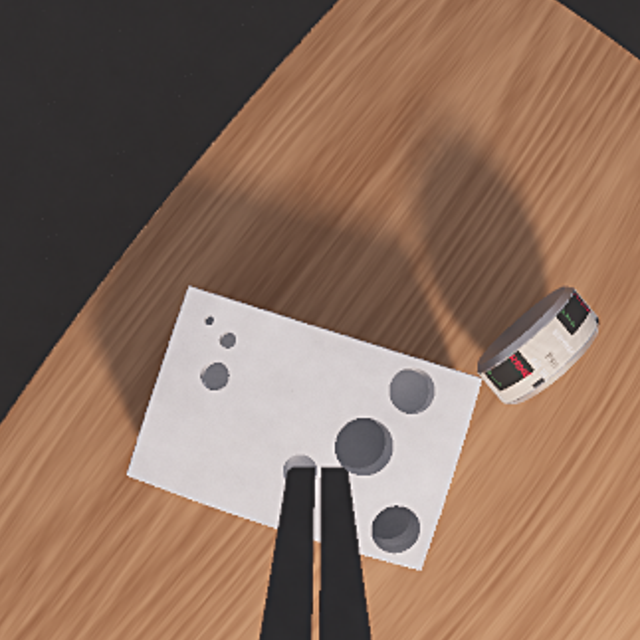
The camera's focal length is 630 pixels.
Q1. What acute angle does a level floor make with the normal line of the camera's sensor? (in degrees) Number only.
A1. 83

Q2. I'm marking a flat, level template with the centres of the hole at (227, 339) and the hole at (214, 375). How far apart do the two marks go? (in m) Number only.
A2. 0.023

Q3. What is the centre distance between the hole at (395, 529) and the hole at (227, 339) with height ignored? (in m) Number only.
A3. 0.155

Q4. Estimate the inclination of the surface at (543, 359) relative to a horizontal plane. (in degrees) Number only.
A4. 23

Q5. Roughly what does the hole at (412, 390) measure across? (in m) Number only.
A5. 0.028

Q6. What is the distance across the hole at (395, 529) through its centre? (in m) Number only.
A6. 0.030

